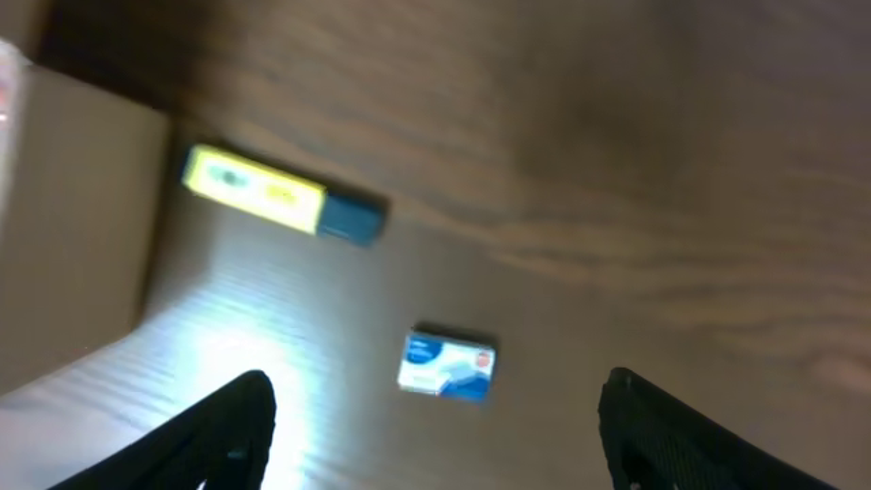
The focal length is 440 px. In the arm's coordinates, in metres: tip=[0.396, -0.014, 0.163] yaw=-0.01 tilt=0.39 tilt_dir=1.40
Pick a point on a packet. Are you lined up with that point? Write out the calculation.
Packet: pixel (445, 366)
Where the gripper would land: (413, 287)
Gap right in the picture ≈ 0.018 m
Gap up in the picture ≈ -0.044 m
Picture right, in the arm's axes = (cos(yaw), sin(yaw)) = (cos(-0.01), sin(-0.01)) = (1.000, -0.010)
Picture up, in the arm's axes = (-sin(yaw), cos(yaw)) = (0.010, 1.000)
Move = gap right × picture right + gap up × picture up = 0.018 × (1.000, -0.010) + (-0.044) × (0.010, 1.000) = (0.018, -0.044) m
Goal = tip + move = (0.396, -0.014) + (0.018, -0.044) = (0.414, -0.058) m
Length of the move = √(0.018² + (-0.044)²) = 0.048 m
Lined up (within 0.02 m)? 0.048 ≥ 0.02, so no
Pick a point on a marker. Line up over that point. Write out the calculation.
Marker: pixel (279, 193)
Where the gripper would land: (413, 287)
Gap right in the picture ≈ -0.075 m
Gap up in the picture ≈ 0.054 m
Picture right, in the arm's axes = (cos(yaw), sin(yaw)) = (cos(-0.01), sin(-0.01)) = (1.000, -0.010)
Picture up, in the arm's axes = (-sin(yaw), cos(yaw)) = (0.010, 1.000)
Move = gap right × picture right + gap up × picture up = -0.075 × (1.000, -0.010) + 0.054 × (0.010, 1.000) = (-0.074, 0.055) m
Goal = tip + move = (0.396, -0.014) + (-0.074, 0.055) = (0.322, 0.041) m
Length of the move = √((-0.074)² + 0.055²) = 0.092 m
Lined up before the move (within 0.02 m)? 0.092 ≥ 0.02, so no
